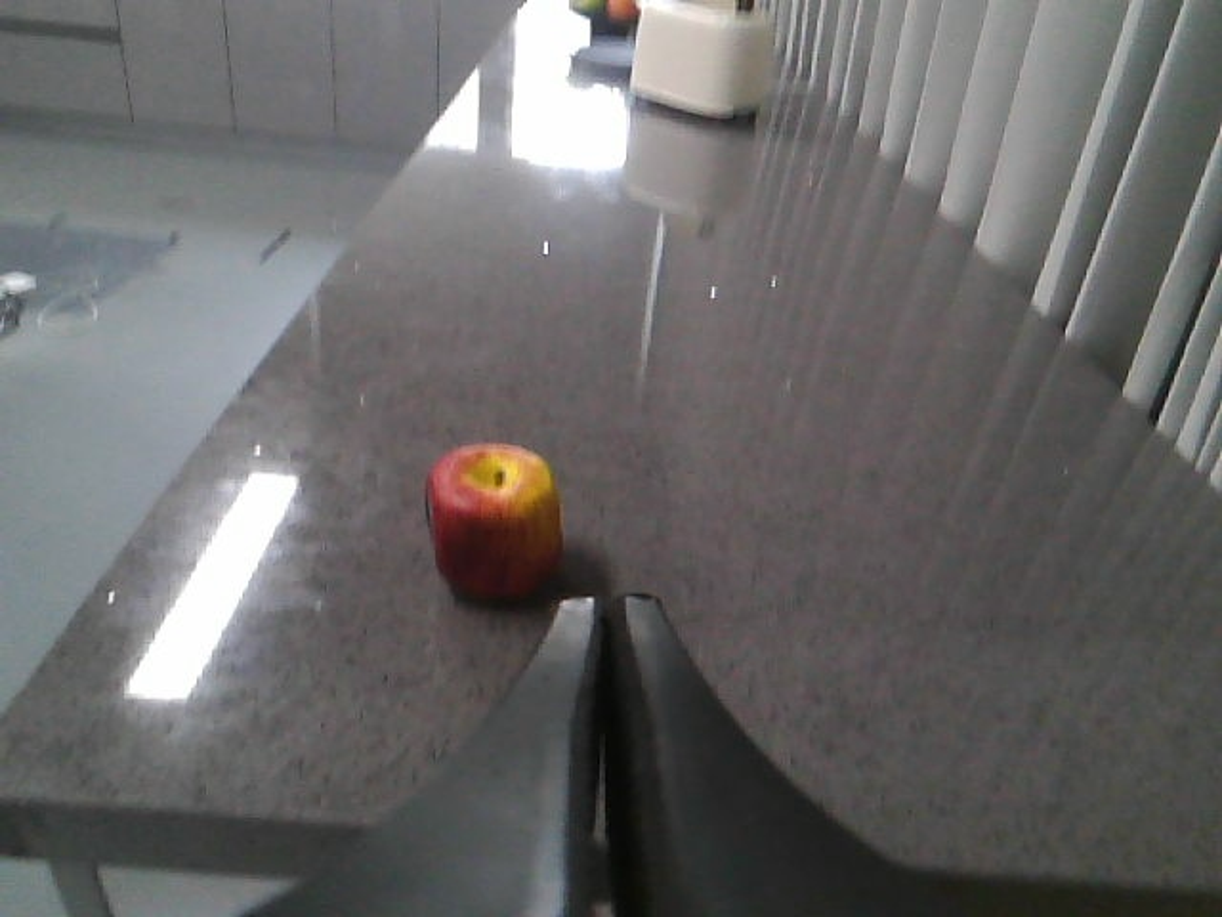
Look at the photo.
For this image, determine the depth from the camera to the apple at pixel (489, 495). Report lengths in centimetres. approx. 44.6 centimetres
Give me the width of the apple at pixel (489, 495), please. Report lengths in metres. approx. 0.063 metres
